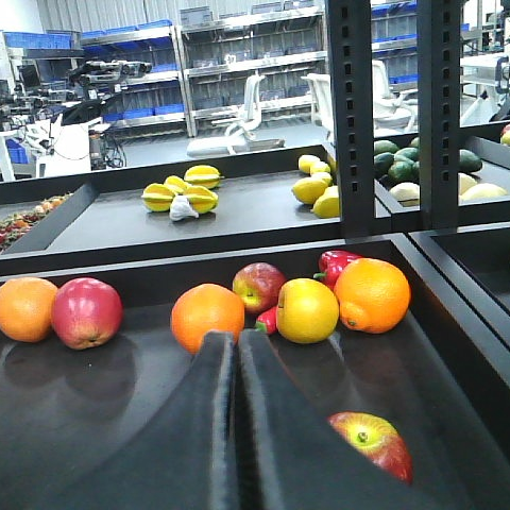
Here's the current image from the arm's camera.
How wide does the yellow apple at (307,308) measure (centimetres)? 8 centimetres
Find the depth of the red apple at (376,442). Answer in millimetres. 392 millimetres
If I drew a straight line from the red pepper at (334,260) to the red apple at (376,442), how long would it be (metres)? 0.39 metres
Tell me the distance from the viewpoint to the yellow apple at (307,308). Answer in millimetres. 637 millimetres
